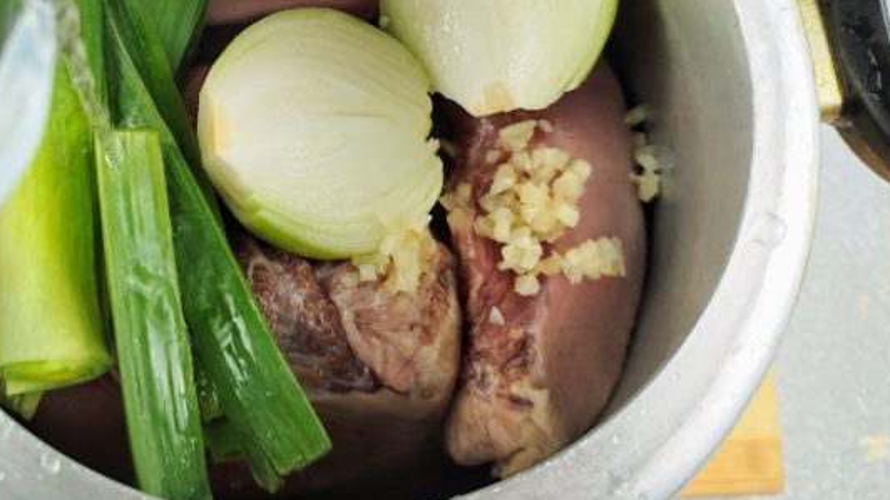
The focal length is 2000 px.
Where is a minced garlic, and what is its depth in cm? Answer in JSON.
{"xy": [536, 213], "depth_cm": 57.1}
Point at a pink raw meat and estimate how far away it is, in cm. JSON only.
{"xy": [552, 323], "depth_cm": 56.2}
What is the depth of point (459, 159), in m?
0.593
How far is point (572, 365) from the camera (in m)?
0.562
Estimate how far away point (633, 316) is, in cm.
57.9
